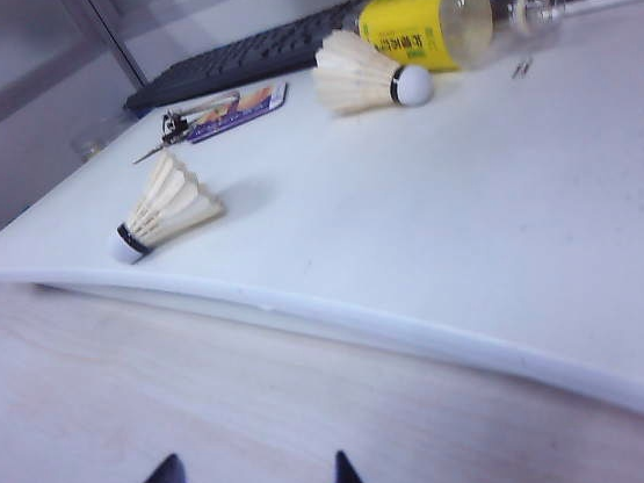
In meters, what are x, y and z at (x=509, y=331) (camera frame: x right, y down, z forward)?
(0.071, 0.034, 0.201)

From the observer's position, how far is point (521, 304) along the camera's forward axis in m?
0.208

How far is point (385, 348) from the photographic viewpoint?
283 millimetres

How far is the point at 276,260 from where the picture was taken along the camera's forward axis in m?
0.307

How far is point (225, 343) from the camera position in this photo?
362 millimetres

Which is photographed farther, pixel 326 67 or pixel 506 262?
pixel 326 67

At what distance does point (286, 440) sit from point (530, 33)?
303 mm

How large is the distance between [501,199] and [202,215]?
21.0 centimetres

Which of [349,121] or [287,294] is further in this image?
[349,121]

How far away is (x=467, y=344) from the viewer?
0.685 ft

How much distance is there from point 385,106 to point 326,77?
2.04 inches

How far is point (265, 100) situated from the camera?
54.4 centimetres

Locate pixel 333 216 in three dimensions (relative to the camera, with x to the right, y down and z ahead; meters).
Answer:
(0.007, -0.015, 0.318)

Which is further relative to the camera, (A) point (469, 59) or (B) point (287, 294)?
(A) point (469, 59)

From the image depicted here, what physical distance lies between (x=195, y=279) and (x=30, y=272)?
223 mm

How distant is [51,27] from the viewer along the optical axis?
2.859 ft

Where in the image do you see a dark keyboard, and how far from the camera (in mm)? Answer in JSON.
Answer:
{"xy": [252, 56], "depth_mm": 631}

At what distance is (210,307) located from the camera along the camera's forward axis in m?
0.370
